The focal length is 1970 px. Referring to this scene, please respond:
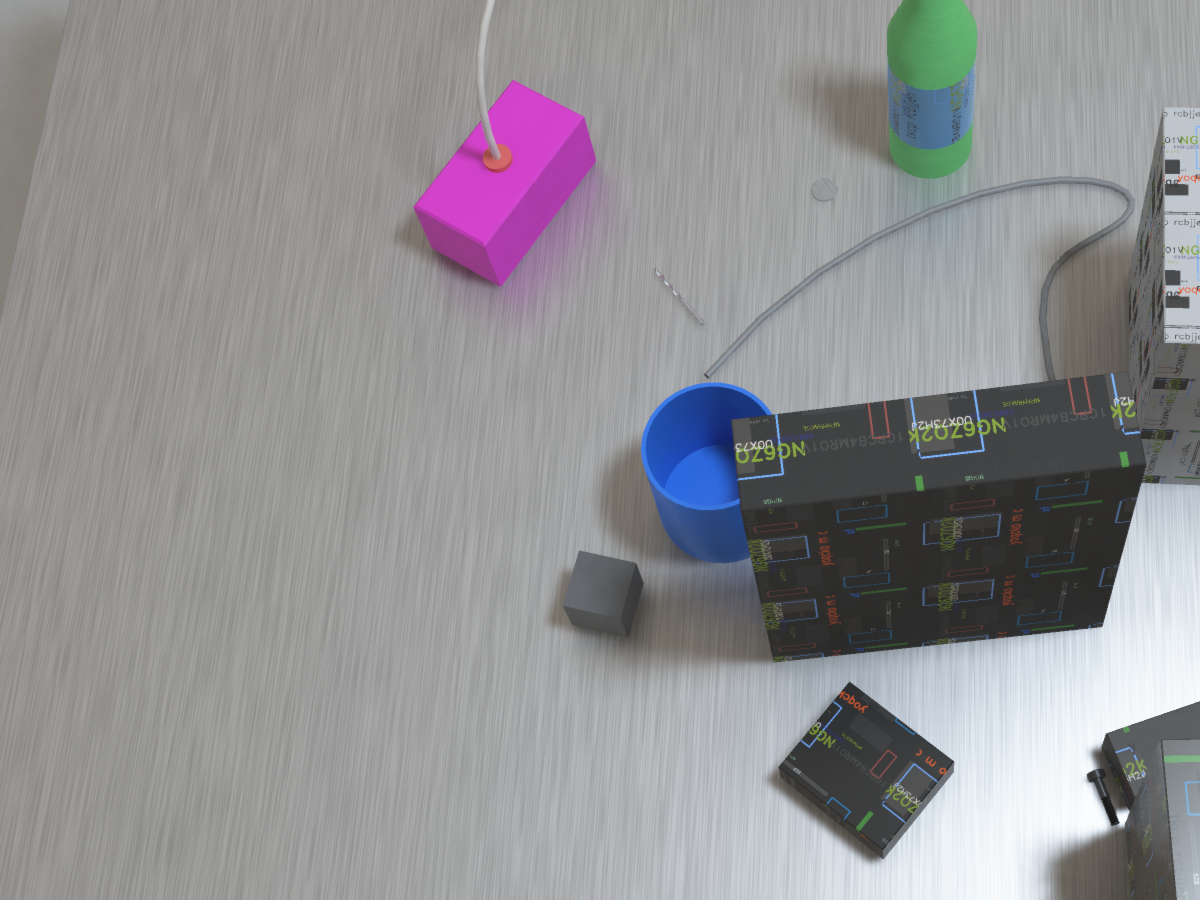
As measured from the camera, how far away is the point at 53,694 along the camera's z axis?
1376 millimetres

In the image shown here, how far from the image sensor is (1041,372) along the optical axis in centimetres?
136.4

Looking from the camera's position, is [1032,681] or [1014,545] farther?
[1032,681]

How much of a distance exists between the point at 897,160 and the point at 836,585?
399 mm

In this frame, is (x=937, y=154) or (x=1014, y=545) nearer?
(x=1014, y=545)

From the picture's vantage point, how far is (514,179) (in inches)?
55.65

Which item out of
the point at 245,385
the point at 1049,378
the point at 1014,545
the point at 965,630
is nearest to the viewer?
the point at 1014,545

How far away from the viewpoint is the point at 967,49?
4.301 feet

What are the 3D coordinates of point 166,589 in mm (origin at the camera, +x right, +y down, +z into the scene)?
(-307, 99, 1396)

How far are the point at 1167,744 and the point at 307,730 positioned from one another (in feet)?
1.898

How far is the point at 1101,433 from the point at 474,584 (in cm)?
48.3

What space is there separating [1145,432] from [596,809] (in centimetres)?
42.7

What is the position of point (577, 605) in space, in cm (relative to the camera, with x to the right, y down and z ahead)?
(-1.5, 10.3, 130.3)

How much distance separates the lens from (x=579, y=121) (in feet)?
4.682

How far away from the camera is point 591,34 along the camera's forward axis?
5.027ft

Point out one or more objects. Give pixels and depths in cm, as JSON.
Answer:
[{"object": "block", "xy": [603, 593], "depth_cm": 130.4}, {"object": "mug", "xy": [699, 468], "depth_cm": 136.9}]

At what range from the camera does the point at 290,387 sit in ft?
4.745

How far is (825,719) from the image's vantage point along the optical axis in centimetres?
125.9
